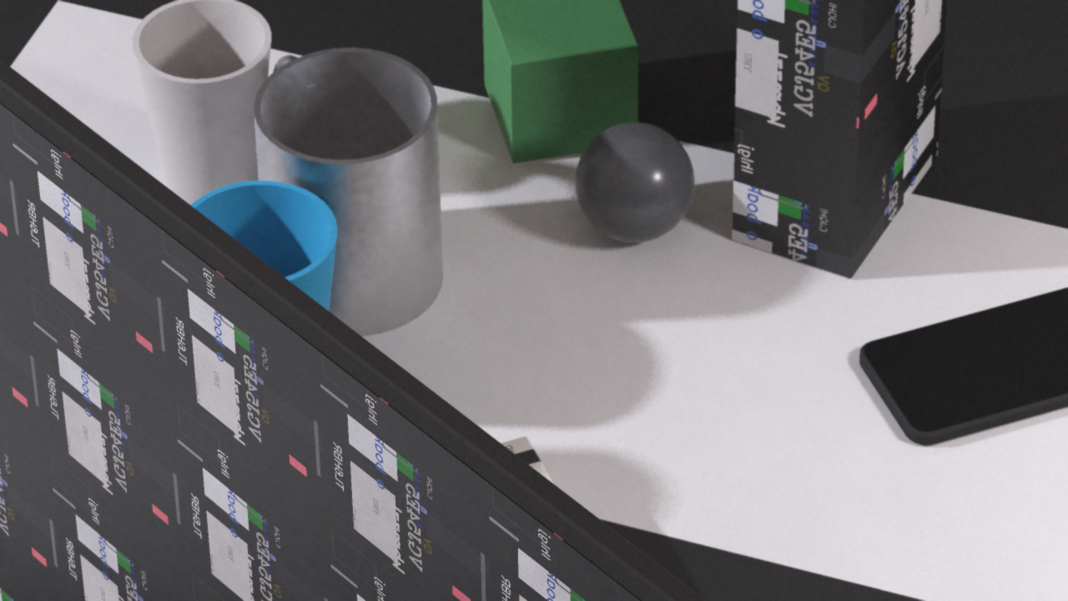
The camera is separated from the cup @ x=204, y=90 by 2.08 m.
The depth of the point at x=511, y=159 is 2.16 m.
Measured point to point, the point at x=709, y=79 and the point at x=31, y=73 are 0.34 m apart.
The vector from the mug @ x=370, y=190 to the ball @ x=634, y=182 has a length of 0.14 m.
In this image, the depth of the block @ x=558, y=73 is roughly 2.13 m.
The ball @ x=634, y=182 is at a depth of 2.08 m.
